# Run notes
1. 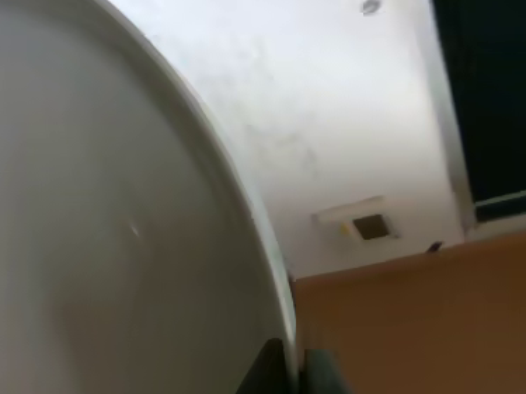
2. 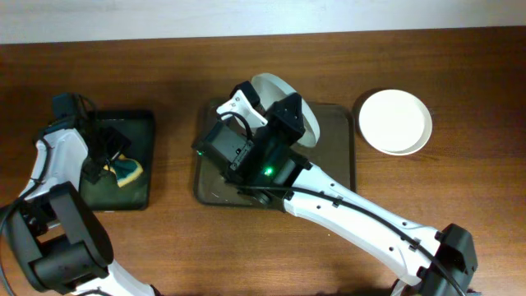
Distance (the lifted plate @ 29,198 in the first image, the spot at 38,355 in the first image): 4.5cm
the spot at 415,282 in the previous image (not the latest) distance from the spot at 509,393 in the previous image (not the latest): 23.7cm
